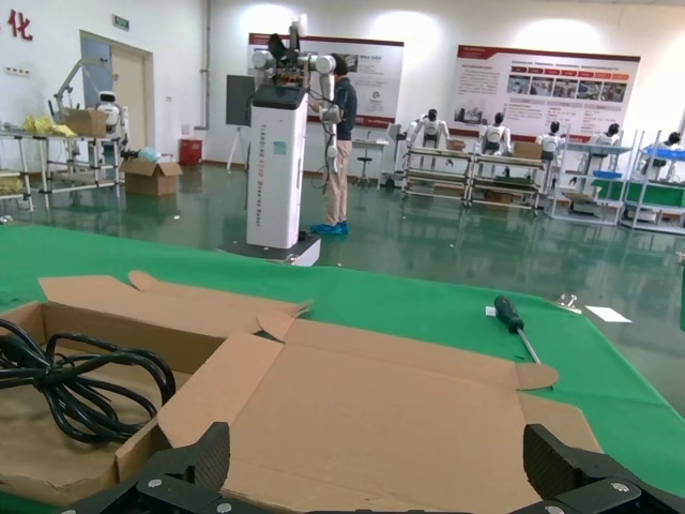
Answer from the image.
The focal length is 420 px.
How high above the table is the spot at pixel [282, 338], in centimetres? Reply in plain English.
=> It's 5.5 centimeters up.
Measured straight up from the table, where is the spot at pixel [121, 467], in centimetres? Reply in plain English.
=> It's 4.7 centimeters up.
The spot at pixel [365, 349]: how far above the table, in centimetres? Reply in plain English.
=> Its height is 5.4 centimeters.
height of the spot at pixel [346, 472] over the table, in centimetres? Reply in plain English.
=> It's 4.4 centimeters up.
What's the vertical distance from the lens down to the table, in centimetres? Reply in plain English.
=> It's 26.8 centimeters up.
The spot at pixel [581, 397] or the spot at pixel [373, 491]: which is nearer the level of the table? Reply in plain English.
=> The spot at pixel [581, 397] is lower.
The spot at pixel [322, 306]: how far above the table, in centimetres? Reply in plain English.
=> It's 0.0 centimeters up.
